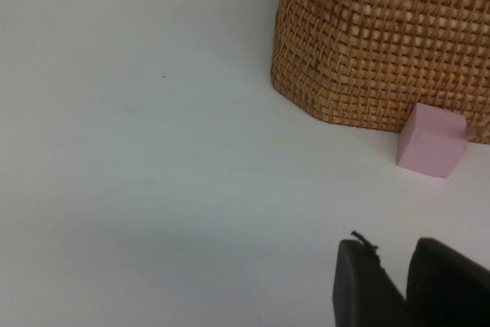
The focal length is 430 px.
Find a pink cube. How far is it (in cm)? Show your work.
Location: (432, 143)
Endpoints: (423, 173), (442, 110)
Apparent size = √((442 - 423)² + (173 - 110)²) = 66 px
Actual size ≈ 4.6 cm
Depth = focal length · actual size / apparent size = 430 · 4.6 / 66 = 30.0 cm
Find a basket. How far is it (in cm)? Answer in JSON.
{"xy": [384, 48], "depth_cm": 27.9}
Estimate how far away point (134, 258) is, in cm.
23.0
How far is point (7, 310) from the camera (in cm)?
20.3
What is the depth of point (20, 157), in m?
0.272
